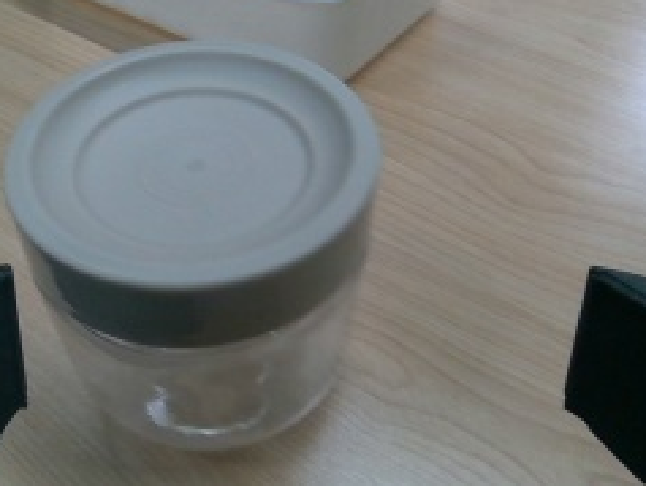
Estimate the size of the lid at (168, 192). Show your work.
Actual size ≈ 7.1 cm
Edge pixels: (6, 192), (373, 192)
Size in pixels = 373 - 6 = 367 px
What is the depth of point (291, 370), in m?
0.14
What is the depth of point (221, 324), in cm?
11.0
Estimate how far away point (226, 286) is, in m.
0.10
